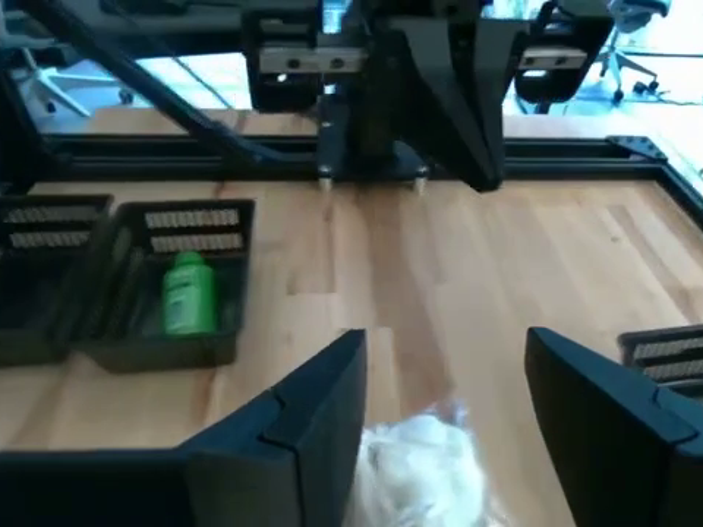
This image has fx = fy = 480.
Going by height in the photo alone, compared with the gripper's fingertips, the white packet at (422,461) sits lower.
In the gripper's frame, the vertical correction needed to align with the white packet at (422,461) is 15 cm down.
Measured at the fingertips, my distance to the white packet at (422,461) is 20 cm.
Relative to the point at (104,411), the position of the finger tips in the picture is higher.
